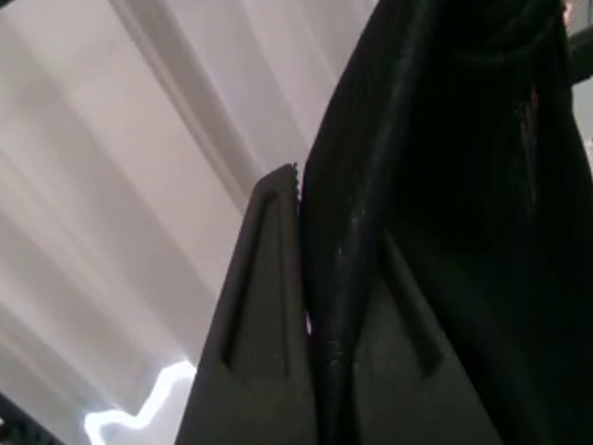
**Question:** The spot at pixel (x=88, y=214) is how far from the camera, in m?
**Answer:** Close to 1.084 m.

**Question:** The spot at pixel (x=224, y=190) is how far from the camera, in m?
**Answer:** Close to 1.250 m.

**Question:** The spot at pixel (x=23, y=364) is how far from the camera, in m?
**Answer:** Close to 1.169 m.

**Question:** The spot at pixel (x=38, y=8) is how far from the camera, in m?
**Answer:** Close to 0.871 m.

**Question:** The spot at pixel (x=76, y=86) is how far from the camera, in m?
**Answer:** Close to 0.966 m.

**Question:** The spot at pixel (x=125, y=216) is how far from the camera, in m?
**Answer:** Close to 1.132 m.

